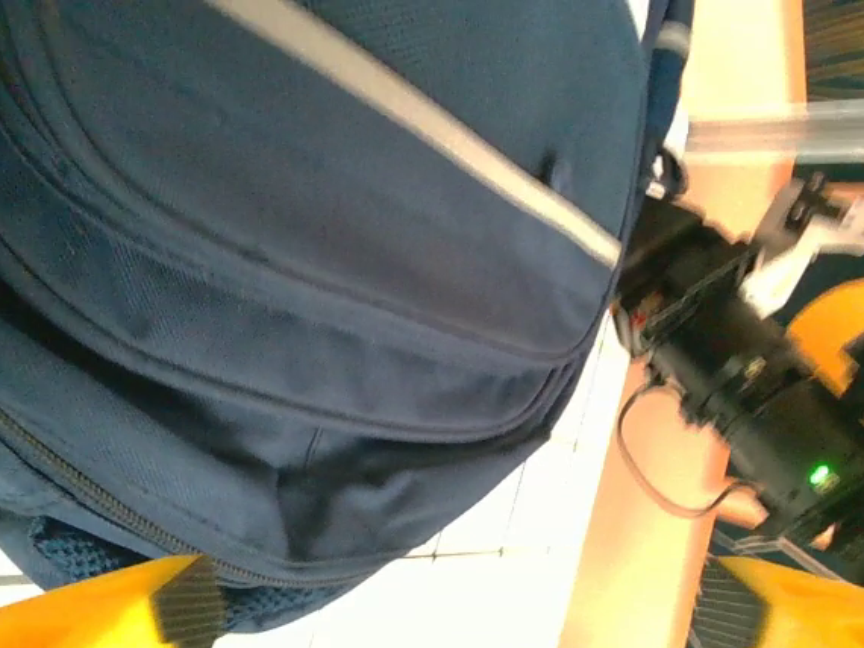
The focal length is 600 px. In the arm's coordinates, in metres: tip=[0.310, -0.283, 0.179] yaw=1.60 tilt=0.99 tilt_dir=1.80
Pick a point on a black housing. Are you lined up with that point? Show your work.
Black housing: pixel (740, 395)
Where the gripper would land, going straight down: (135, 447)
Gap right in the image ≈ 0.232 m
Gap up in the image ≈ -0.036 m (as if seen from straight overhead; perspective puts the point's pixel above the landing spot)
Image right, in the arm's axes = (cos(yaw), sin(yaw)) = (cos(1.60), sin(1.60)) = (-0.029, 1.000)
Image up, in the arm's axes = (-sin(yaw), cos(yaw)) = (-1.000, -0.029)
Move = gap right × image right + gap up × image up = 0.232 × (-0.029, 1.000) + (-0.036) × (-1.000, -0.029) = (0.029, 0.233) m
New position = tip + move = (0.310, -0.283) + (0.029, 0.233) = (0.339, -0.050) m
Length of the move = √(0.029² + 0.233²) = 0.235 m
Lined up (within 0.02 m)? 0.235 ≥ 0.02, so no
